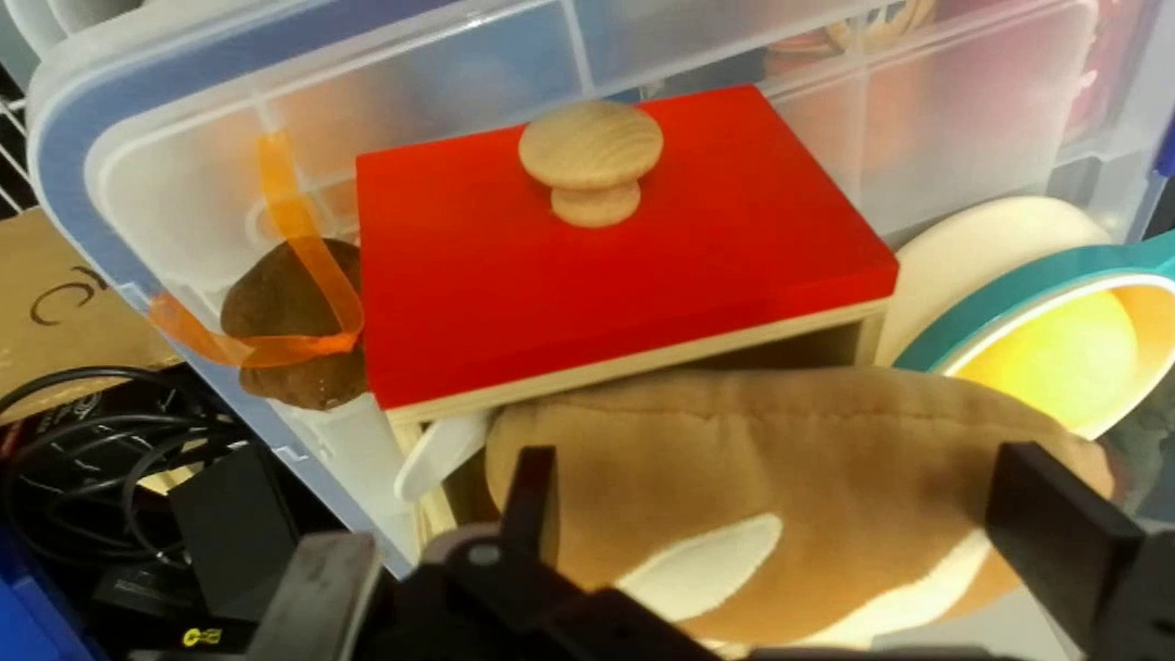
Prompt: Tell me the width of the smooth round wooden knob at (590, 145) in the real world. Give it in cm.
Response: Probably around 2.9 cm.

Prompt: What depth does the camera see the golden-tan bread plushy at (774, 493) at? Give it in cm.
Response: Estimated at 15.7 cm.

